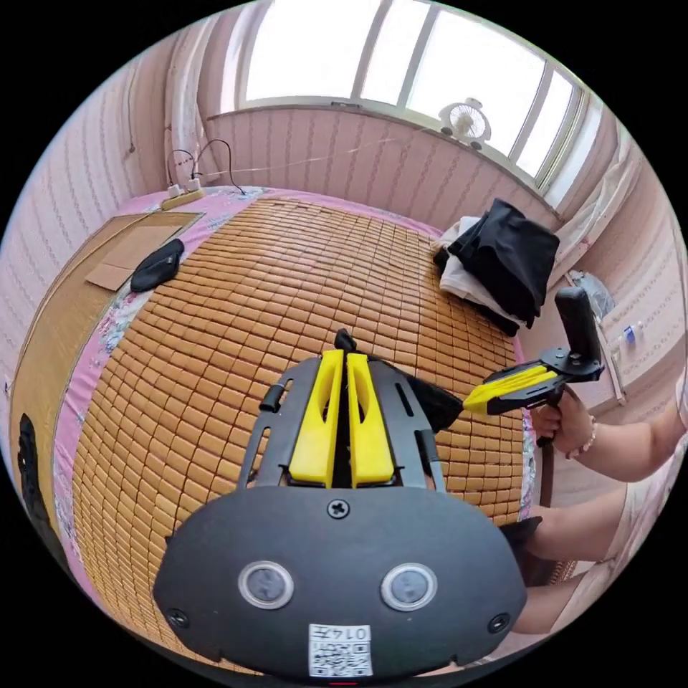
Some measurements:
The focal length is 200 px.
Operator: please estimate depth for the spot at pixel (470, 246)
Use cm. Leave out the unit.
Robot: 35.4
